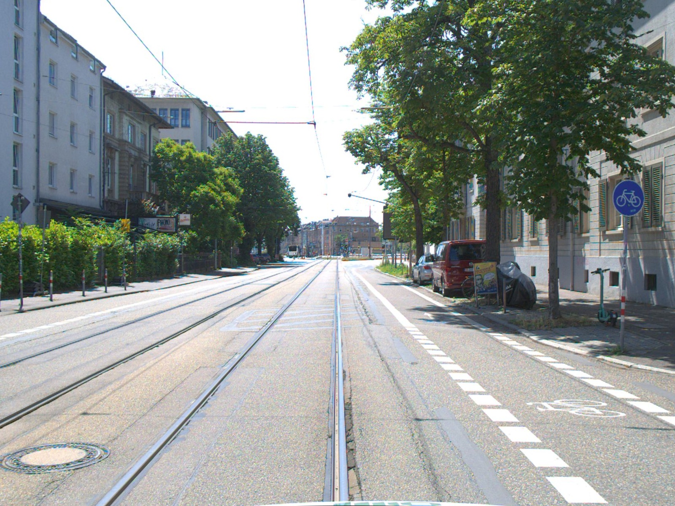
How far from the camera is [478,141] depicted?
21.5 metres

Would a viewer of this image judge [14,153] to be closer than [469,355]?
No

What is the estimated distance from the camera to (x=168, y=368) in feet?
29.4

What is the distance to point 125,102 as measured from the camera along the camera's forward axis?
54557 mm

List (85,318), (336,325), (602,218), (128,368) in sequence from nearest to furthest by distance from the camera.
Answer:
(128,368)
(336,325)
(85,318)
(602,218)

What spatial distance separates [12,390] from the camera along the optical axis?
7463mm

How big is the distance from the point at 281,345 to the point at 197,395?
3.99 m

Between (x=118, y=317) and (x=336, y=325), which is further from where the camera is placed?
(x=118, y=317)

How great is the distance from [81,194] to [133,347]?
36.8 m

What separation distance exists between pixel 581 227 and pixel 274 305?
12.4 meters

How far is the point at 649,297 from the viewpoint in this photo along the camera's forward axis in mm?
19435

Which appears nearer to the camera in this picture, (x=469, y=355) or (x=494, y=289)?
(x=469, y=355)

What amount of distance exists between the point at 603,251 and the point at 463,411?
18158 millimetres

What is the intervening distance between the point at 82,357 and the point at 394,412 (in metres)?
5.32

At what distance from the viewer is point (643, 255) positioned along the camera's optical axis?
19.9 metres

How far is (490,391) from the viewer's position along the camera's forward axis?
25.3 ft

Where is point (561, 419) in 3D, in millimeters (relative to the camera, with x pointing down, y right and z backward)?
(1502, 2119, -6401)

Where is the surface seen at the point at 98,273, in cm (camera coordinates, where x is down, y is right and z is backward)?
(94, -1130, -3251)

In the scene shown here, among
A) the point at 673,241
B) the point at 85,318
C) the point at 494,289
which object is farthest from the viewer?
the point at 494,289

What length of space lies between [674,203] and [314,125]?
10.9 metres

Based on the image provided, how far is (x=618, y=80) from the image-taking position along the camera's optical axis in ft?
43.6

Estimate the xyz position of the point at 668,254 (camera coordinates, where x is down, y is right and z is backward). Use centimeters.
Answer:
(5, 904, -1847)

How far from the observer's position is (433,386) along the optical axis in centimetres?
802
